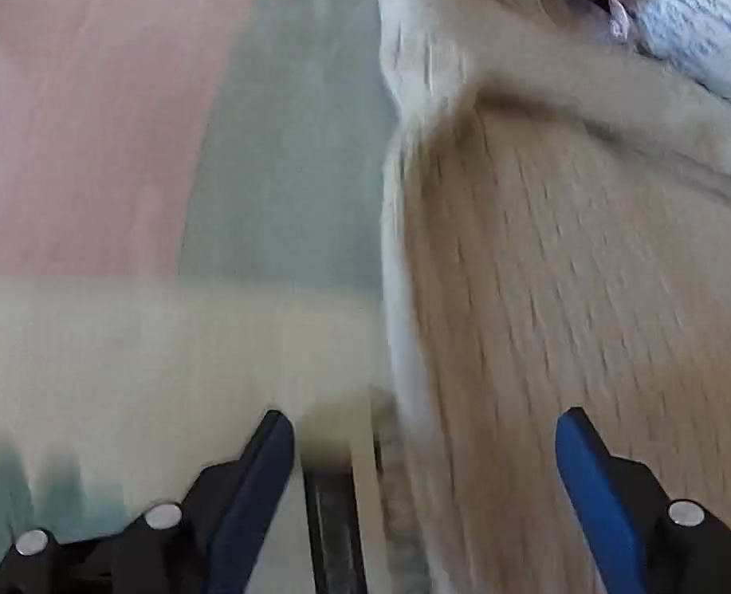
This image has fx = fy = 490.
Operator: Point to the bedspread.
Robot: (71, 136)
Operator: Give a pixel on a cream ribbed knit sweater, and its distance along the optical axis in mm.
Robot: (630, 336), 170 millimetres
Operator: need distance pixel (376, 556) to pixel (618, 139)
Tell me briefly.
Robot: Looks like 264 millimetres.
